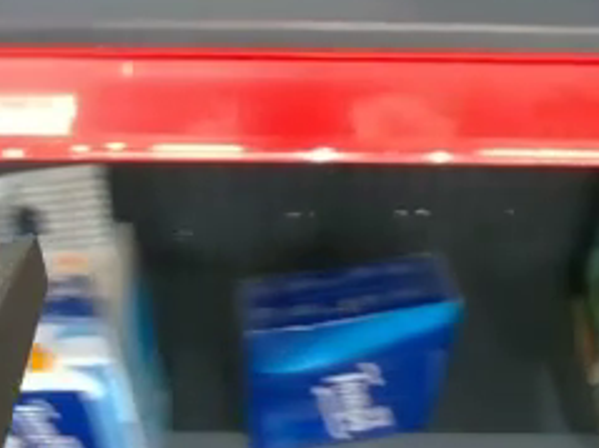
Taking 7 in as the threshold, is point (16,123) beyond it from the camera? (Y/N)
Y
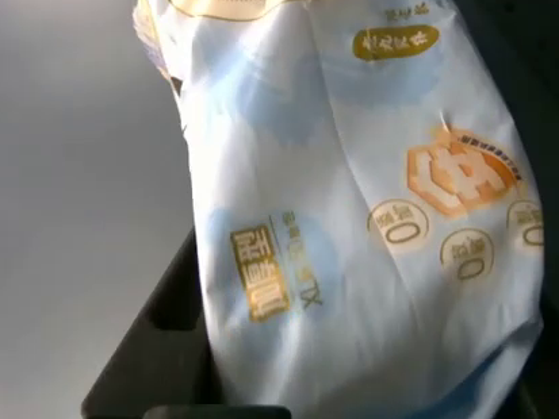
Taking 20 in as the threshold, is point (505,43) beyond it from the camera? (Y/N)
N
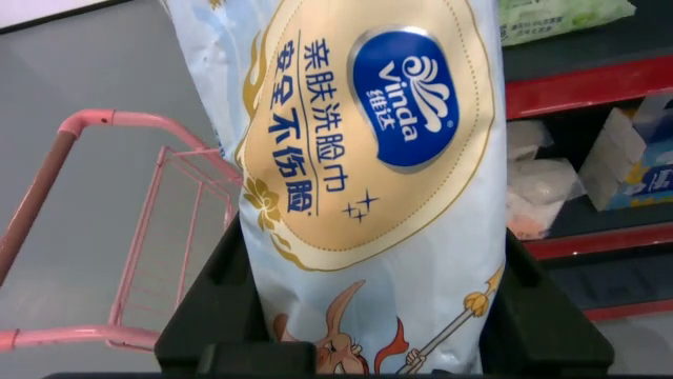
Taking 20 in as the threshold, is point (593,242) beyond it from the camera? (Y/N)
Y
